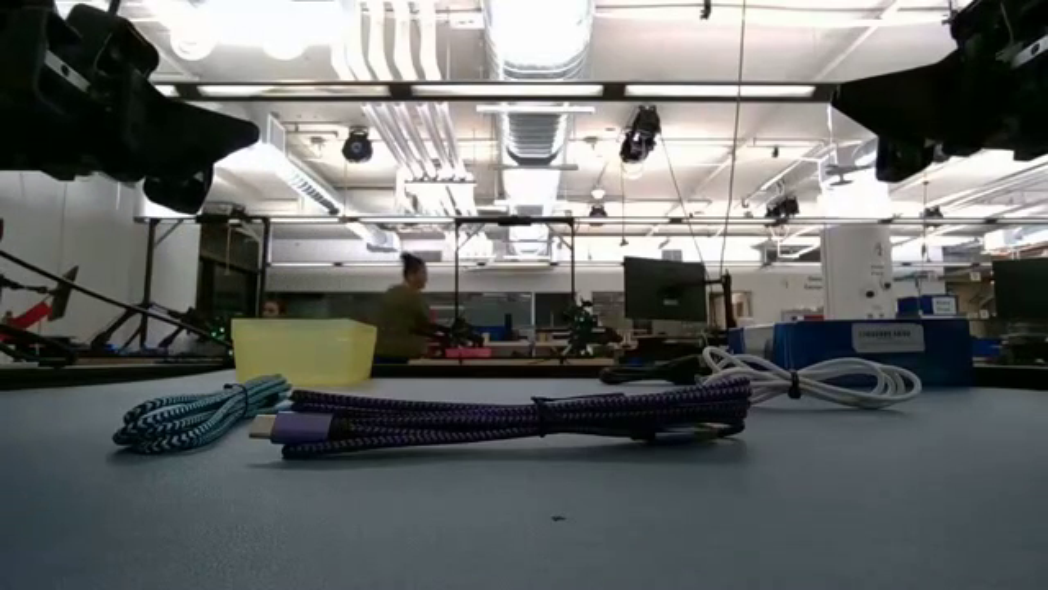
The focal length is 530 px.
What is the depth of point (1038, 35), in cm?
34.5
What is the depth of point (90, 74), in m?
0.353
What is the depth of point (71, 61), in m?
0.353
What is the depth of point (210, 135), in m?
0.369
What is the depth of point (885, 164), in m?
0.458
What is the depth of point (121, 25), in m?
0.367
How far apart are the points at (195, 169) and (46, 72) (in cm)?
10.3
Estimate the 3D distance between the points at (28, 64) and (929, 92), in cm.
54.0
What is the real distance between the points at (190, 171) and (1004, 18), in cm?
57.1
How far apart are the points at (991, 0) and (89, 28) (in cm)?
61.2
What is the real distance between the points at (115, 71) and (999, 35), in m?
0.613
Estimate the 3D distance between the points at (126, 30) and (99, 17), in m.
0.016
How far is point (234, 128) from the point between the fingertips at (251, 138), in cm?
1.2
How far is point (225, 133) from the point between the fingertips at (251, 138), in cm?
1.6
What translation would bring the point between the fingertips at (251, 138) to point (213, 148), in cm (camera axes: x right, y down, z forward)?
-2.0, 1.0, -1.2
